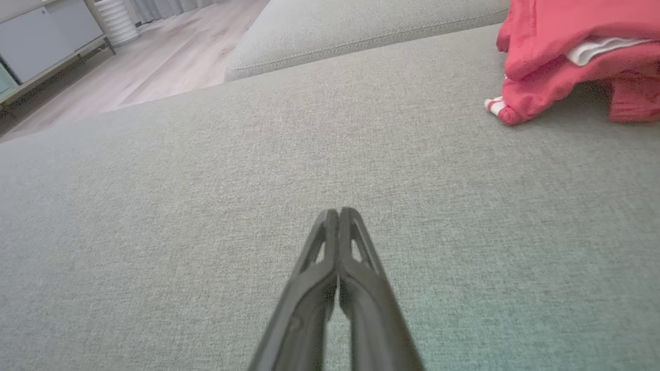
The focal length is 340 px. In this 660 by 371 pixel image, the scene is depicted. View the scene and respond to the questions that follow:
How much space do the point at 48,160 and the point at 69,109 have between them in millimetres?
1974

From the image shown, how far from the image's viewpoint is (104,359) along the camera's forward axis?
0.169m

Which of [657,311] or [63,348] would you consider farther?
[63,348]

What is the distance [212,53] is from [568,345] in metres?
2.243

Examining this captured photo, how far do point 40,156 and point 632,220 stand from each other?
525 mm

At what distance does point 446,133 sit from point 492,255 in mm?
97

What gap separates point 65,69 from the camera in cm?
271.9

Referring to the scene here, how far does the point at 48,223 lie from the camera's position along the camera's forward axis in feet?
0.863

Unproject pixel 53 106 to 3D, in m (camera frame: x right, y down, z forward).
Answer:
(-1.667, -0.475, 2.040)

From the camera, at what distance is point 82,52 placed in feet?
8.126

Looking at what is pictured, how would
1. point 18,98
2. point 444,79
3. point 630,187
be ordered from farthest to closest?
point 18,98 → point 444,79 → point 630,187

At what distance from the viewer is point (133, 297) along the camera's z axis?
19.1 cm

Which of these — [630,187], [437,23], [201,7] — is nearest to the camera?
[630,187]

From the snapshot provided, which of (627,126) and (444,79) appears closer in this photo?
(627,126)

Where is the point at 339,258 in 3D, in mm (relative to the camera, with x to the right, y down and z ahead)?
(2, 18, 82)

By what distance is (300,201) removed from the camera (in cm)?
21.1

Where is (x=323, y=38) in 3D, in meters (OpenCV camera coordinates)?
(-0.012, -0.251, 0.585)

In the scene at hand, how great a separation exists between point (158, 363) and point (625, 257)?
22.0 cm

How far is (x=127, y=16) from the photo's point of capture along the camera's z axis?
299.3cm

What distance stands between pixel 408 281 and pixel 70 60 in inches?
119.63

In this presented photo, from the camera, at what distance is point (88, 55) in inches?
114.86

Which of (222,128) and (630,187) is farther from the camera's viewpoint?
(222,128)

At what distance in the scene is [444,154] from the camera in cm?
21.4
